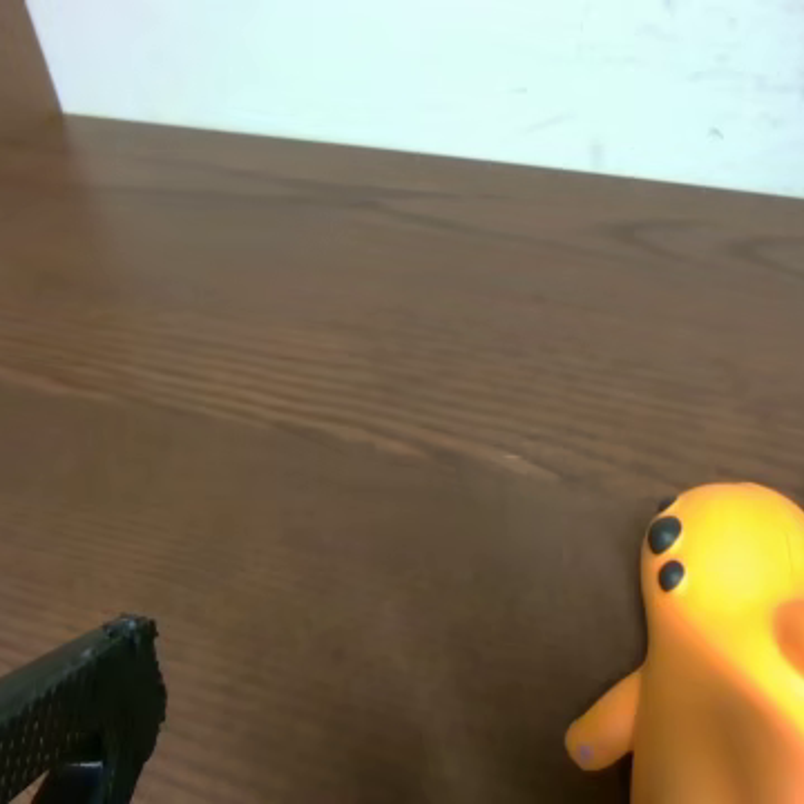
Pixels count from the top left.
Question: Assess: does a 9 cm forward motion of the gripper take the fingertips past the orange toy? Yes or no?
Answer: yes

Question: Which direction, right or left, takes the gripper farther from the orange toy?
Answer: left

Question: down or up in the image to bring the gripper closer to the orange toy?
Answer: down

